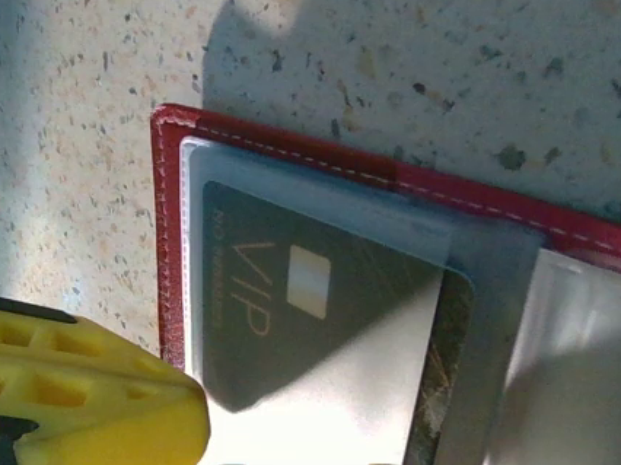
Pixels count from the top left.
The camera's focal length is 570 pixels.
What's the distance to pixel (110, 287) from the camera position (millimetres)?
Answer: Approximately 171 millimetres.
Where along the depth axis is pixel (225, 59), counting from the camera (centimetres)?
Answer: That's 11.3 centimetres.
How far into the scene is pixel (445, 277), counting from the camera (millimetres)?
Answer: It's roughly 76 millimetres from the lens.
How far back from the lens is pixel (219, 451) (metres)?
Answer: 0.129 metres from the camera.
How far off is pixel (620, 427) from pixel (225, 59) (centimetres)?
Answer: 9.1 centimetres or so.
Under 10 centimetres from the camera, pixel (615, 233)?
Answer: Yes.
